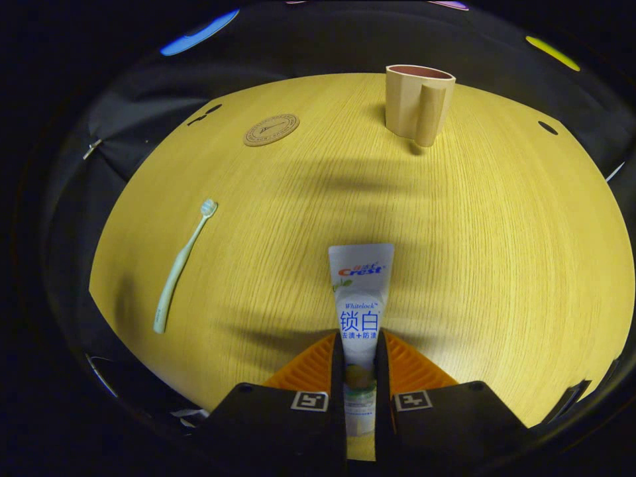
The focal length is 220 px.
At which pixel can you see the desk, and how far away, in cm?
(495, 265), 12.9 cm

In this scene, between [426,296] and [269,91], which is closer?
[426,296]

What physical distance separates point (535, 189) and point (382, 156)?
195mm

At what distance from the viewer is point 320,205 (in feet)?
0.642

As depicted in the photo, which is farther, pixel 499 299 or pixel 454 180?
pixel 454 180

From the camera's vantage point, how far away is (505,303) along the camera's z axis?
113 mm

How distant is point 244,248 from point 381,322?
141 millimetres

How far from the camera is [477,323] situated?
11.5 centimetres

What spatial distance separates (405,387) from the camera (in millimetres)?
65

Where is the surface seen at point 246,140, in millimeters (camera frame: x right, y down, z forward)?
(-118, -170, 290)

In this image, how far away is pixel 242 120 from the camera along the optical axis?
343mm

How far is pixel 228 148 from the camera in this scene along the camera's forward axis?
0.295m

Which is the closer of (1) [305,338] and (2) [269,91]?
(1) [305,338]

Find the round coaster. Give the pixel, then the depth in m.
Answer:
(271, 129), 0.289 m

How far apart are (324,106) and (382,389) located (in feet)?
1.308

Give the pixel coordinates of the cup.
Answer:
(418, 103)

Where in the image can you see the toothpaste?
(360, 298)

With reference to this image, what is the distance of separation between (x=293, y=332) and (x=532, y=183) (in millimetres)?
315

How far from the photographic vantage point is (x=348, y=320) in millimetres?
124

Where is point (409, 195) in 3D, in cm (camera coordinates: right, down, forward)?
(8.2, -4.5, 17.9)

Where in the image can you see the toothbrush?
[171,285]

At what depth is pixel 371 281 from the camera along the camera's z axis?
13.5 cm
